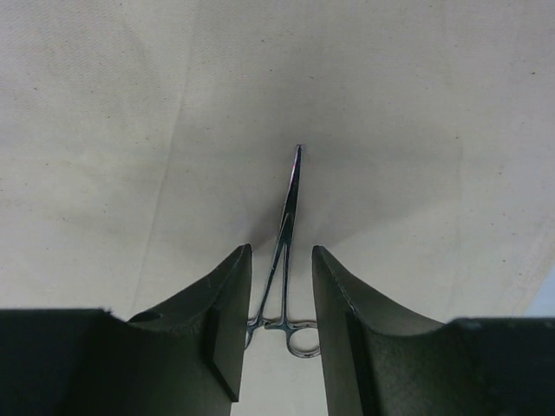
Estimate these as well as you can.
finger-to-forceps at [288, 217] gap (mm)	17
